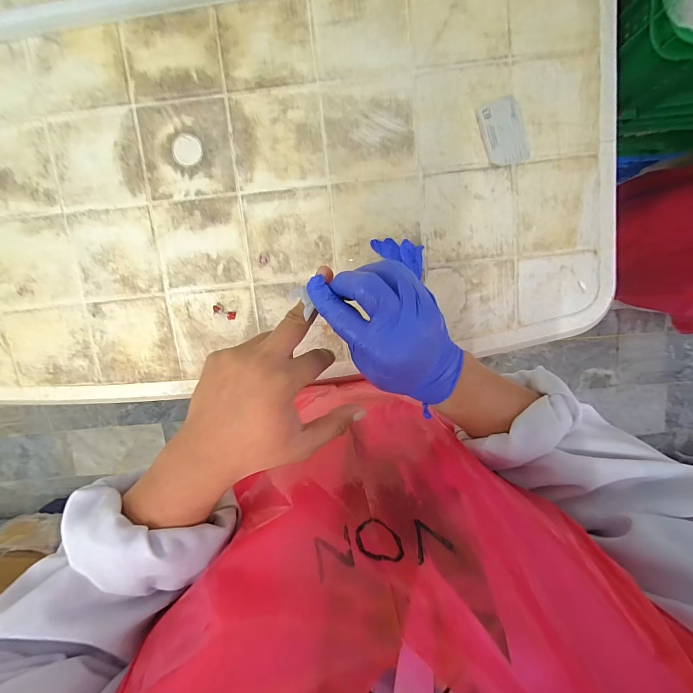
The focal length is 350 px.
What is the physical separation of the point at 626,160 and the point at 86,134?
137.3 cm

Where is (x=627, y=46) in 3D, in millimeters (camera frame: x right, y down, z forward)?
(504, -539, 631)

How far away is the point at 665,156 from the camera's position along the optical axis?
39.31 inches

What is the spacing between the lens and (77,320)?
0.695 meters

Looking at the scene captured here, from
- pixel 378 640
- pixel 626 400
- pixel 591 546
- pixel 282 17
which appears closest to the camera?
pixel 378 640

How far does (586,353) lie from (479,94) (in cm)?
110.6

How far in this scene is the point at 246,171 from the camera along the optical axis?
0.653 meters

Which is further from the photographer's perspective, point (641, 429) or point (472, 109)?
point (641, 429)

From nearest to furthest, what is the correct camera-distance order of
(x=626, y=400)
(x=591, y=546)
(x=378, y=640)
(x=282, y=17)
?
(x=378, y=640)
(x=591, y=546)
(x=282, y=17)
(x=626, y=400)

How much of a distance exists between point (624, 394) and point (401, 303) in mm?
1568

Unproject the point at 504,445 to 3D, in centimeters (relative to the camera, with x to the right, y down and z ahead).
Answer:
(13.3, 8.4, 29.7)

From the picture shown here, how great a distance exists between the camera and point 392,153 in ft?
2.106

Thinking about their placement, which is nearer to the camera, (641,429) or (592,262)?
(592,262)

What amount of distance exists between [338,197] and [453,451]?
1.695ft

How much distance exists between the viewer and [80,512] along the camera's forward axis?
25.1 centimetres

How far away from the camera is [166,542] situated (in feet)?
0.785

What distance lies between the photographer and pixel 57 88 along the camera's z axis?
2.091 feet

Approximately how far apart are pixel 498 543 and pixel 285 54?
785 mm

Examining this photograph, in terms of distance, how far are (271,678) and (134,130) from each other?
31.96 inches

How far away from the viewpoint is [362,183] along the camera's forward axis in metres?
0.651

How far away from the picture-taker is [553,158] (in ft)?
2.070

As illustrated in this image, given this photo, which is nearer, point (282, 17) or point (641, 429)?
point (282, 17)

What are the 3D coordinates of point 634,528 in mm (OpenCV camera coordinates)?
(207, 131, 253)
